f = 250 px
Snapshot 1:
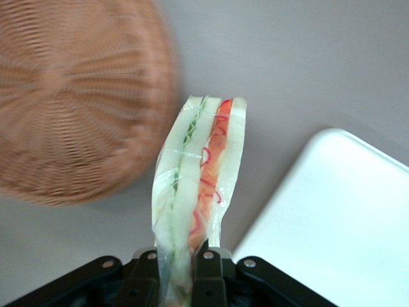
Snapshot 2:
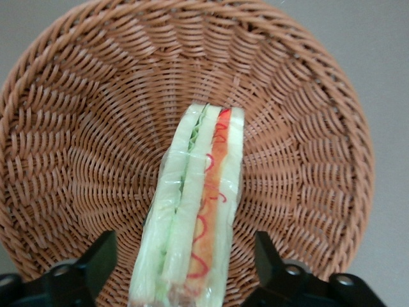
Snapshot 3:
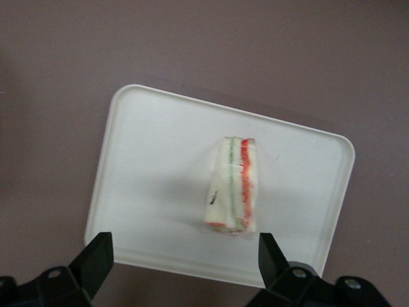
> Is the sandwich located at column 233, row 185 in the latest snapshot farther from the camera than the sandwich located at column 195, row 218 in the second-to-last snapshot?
yes
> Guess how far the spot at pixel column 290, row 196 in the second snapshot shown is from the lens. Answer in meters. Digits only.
0.229
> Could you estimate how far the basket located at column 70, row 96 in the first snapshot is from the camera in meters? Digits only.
0.302
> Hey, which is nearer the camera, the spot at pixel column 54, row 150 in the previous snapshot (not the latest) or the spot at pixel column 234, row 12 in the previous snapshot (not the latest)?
spot at pixel column 234, row 12 in the previous snapshot (not the latest)
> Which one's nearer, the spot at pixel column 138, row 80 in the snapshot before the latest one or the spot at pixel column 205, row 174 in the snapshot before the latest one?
spot at pixel column 205, row 174 in the snapshot before the latest one
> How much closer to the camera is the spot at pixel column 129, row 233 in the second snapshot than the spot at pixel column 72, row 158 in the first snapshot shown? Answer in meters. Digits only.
0.085
